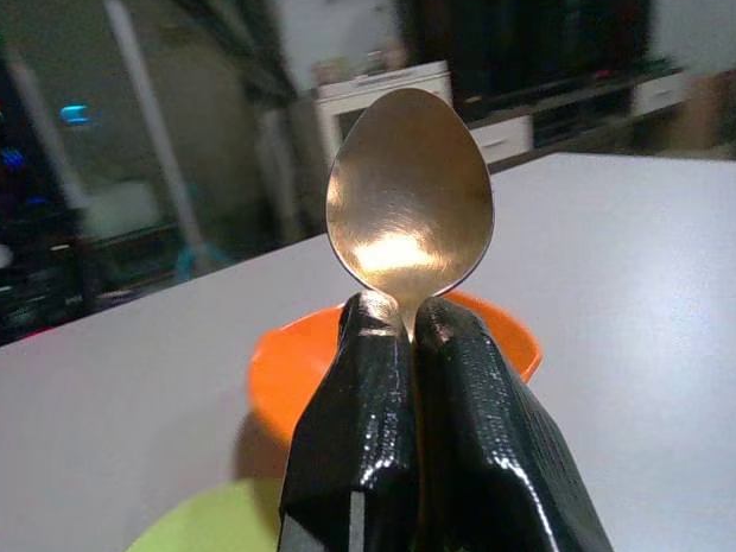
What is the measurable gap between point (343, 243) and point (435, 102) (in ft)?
0.14

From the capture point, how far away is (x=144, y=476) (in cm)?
33.0

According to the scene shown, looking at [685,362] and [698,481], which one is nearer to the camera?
[698,481]

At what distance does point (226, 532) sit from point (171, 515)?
0.117ft

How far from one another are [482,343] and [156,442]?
0.36m

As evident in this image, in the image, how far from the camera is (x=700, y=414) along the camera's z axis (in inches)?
11.74

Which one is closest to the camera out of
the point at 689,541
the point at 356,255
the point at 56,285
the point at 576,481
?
the point at 576,481

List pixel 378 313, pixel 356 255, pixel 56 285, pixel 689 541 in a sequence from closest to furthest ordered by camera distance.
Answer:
1. pixel 378 313
2. pixel 356 255
3. pixel 689 541
4. pixel 56 285

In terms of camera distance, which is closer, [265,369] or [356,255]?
[356,255]

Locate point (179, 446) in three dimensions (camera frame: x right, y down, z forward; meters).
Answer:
(-0.137, 0.125, 0.353)

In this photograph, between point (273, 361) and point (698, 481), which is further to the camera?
point (273, 361)

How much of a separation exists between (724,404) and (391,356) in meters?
0.33

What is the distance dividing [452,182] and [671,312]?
0.37 meters

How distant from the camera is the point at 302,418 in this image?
0.224 ft

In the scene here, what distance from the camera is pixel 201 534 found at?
0.27 meters

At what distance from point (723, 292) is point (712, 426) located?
0.18 metres

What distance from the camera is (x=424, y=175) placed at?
122mm

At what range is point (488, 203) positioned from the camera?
4.68 inches

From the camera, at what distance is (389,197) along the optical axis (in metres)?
0.12

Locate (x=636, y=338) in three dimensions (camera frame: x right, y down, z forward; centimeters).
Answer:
(21.4, 5.0, 38.0)

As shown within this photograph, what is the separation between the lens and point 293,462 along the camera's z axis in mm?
63

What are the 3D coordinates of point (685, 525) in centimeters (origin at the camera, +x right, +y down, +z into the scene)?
(15.7, 12.3, 23.6)

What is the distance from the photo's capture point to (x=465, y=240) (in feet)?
0.39
